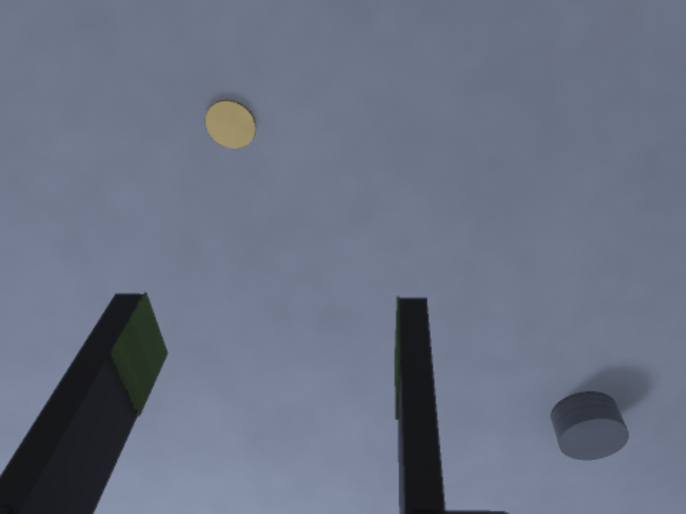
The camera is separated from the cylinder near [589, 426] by 29.7 cm.
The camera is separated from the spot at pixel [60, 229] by 26.7 cm.
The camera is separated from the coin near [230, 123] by 22.5 cm.
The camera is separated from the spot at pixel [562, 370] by 30.0 cm.
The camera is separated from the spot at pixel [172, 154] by 23.8 cm.
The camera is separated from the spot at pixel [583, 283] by 26.1 cm.
